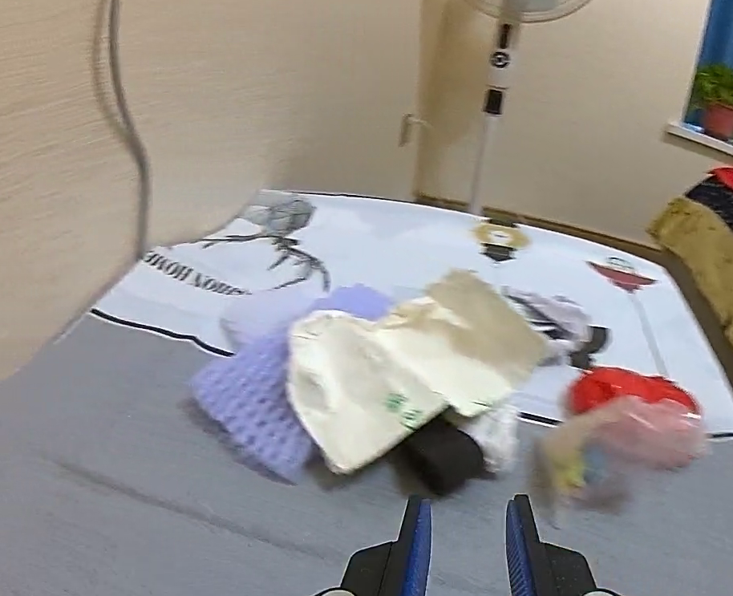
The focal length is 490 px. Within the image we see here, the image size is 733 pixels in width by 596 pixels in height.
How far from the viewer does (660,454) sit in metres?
0.192

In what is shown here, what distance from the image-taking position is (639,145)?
1.335 meters

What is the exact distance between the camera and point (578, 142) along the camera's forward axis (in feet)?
4.545

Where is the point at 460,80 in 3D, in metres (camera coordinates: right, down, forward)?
(0.256, -0.682, 1.413)

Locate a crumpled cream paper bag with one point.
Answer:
(390,364)

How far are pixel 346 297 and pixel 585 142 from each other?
4.396 feet

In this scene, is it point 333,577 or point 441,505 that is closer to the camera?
point 333,577

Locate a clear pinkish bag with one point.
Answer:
(613, 439)

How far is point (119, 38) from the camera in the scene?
11.52 inches

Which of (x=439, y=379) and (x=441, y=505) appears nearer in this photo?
(x=441, y=505)

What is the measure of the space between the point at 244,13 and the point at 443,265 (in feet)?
1.101

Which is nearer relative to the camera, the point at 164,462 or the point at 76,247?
the point at 164,462

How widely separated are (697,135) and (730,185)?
663 mm

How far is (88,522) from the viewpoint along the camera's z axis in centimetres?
18.6

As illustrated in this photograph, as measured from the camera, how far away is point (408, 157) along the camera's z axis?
139.4 centimetres

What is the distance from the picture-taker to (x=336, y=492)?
21.5 cm

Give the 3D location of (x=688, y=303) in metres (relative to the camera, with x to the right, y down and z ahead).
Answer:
(0.636, -0.011, 0.841)

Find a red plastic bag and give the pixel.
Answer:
(632,387)

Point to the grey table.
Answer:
(27, 584)

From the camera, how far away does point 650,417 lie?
198 millimetres

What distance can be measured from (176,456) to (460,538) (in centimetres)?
14.5
